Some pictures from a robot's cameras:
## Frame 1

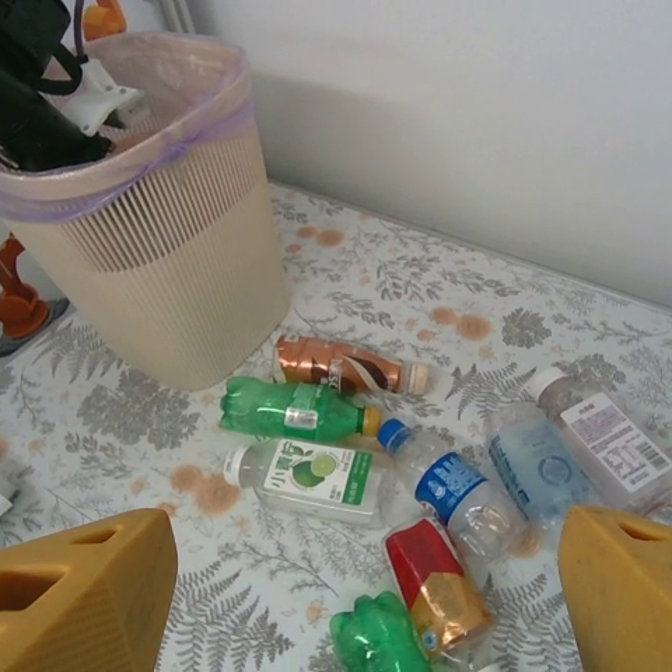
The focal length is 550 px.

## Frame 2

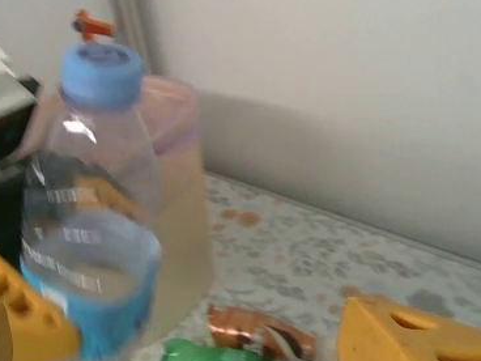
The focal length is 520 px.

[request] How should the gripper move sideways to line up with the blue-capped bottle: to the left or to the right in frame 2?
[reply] left
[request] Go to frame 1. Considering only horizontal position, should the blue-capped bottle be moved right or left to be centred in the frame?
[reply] left
